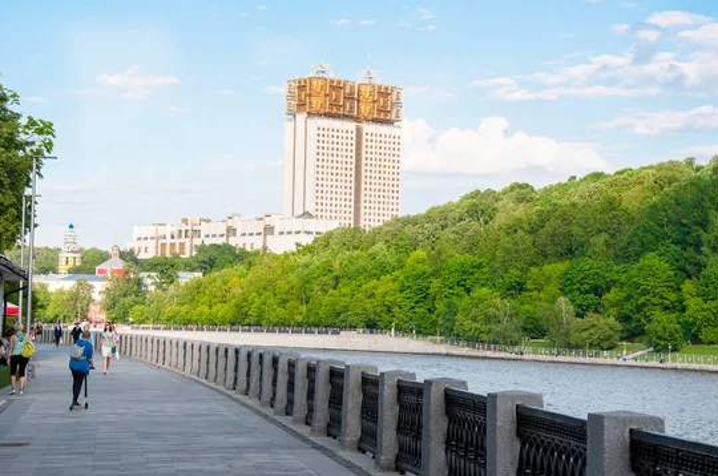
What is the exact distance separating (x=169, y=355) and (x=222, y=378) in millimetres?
15537

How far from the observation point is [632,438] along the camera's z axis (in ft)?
25.7

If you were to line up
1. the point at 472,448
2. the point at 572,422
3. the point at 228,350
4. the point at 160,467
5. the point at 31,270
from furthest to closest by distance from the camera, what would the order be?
the point at 31,270
the point at 228,350
the point at 160,467
the point at 472,448
the point at 572,422

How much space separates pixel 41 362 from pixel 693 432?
29.8 m

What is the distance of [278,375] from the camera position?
23.0 m

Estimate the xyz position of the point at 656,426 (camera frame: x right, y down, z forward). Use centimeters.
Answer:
(192, 121, 783)

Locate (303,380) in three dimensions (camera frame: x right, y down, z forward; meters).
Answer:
(-0.93, 2.41, 20.53)

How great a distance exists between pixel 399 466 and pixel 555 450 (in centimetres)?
497

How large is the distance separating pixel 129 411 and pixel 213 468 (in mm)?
9381

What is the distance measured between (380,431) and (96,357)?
46.1m

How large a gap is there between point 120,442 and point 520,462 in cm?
852

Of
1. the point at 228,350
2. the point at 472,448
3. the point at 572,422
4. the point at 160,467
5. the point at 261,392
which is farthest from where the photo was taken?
the point at 228,350

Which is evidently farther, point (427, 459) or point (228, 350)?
point (228, 350)

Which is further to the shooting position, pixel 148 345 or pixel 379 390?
pixel 148 345

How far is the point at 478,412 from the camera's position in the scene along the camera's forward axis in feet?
36.4

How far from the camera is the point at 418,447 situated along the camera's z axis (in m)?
13.2

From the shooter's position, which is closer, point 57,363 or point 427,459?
point 427,459

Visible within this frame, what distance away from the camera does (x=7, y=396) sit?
27.8m

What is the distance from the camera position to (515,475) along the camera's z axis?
10.1 metres

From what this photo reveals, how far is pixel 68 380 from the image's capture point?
35570mm

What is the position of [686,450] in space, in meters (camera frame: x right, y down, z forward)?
(1.91, 1.24, 7.08)

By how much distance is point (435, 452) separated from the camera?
1221cm

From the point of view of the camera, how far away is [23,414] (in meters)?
22.5
